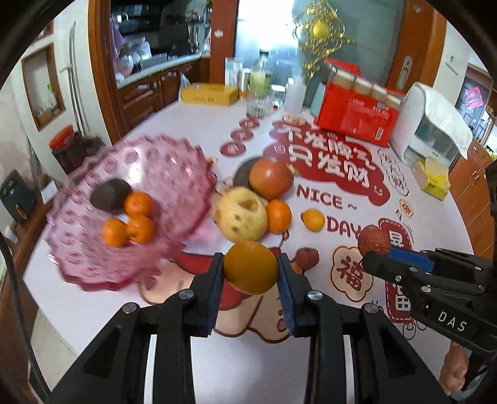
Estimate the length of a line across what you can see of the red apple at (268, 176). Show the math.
Actual size ≈ 6.4 cm
Edges: (257, 161), (282, 194)
Size in the image = √((282 - 257)² + (194 - 161)²) = 41 px
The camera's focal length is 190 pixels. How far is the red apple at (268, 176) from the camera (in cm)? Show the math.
Distance from the camera = focal length · actual size / size in the image = 190 · 6.4 / 41 = 29.7 cm
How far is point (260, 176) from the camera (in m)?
0.283
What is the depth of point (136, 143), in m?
0.296
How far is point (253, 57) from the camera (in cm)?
55.2
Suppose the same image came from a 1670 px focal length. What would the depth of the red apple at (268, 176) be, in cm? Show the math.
Distance from the camera = focal length · actual size / size in the image = 1670 · 6.4 / 41 = 260.7 cm
